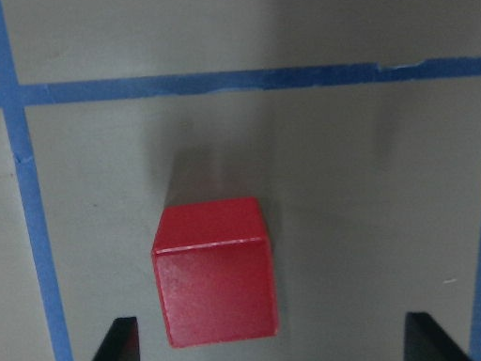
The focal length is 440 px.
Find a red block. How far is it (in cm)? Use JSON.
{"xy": [211, 251], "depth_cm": 17.6}
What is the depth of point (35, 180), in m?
0.22
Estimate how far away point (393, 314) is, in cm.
25.2
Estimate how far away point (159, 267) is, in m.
0.18
